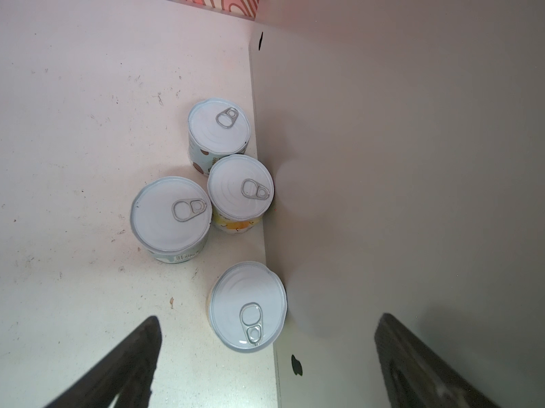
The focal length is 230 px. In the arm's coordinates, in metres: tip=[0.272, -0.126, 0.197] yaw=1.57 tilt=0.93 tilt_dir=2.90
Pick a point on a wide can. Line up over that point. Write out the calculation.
Wide can: at (171, 213)
Where the gripper would land: (221, 320)
Gap right in the image ≈ -0.056 m
Gap up in the image ≈ 0.089 m
Image right, in the arm's axes = (cos(yaw), sin(yaw)) = (cos(1.57), sin(1.57)) = (0.001, 1.000)
Image up, in the arm's axes = (-sin(yaw), cos(yaw)) = (-1.000, 0.001)
Move = gap right × image right + gap up × image up = -0.056 × (0.001, 1.000) + 0.089 × (-1.000, 0.001) = (-0.089, -0.056) m
Target = tip + move = (0.272, -0.126) + (-0.089, -0.056) = (0.183, -0.182) m
Distance to move = √((-0.089)² + (-0.056)²) = 0.105 m
Lined up already (within 0.02 m)? 0.105 ≥ 0.02, so no
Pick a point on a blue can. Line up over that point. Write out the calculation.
Blue can: at (219, 127)
Where the gripper would land: (221, 320)
Gap right in the image ≈ -0.019 m
Gap up in the image ≈ 0.195 m
Image right, in the arm's axes = (cos(yaw), sin(yaw)) = (cos(1.57), sin(1.57)) = (0.001, 1.000)
Image up, in the arm's axes = (-sin(yaw), cos(yaw)) = (-1.000, 0.001)
Move = gap right × image right + gap up × image up = -0.019 × (0.001, 1.000) + 0.195 × (-1.000, 0.001) = (-0.195, -0.019) m
Target = tip + move = (0.272, -0.126) + (-0.195, -0.019) = (0.077, -0.145) m
Distance to move = √((-0.195)² + (-0.019)²) = 0.196 m
Lined up already (within 0.02 m)? 0.196 ≥ 0.02, so no
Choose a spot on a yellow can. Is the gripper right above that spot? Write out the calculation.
Yellow can: at (240, 187)
Where the gripper would land: (221, 320)
Gap right in the image ≈ 0.012 m
Gap up in the image ≈ 0.125 m
Image right, in the arm's axes = (cos(yaw), sin(yaw)) = (cos(1.57), sin(1.57)) = (0.001, 1.000)
Image up, in the arm's axes = (-sin(yaw), cos(yaw)) = (-1.000, 0.001)
Move = gap right × image right + gap up × image up = 0.012 × (0.001, 1.000) + 0.125 × (-1.000, 0.001) = (-0.125, 0.012) m
Target = tip + move = (0.272, -0.126) + (-0.125, 0.012) = (0.147, -0.114) m
Distance to move = √((-0.125)² + 0.012²) = 0.126 m
Lined up (within 0.02 m)? 0.126 ≥ 0.02, so no
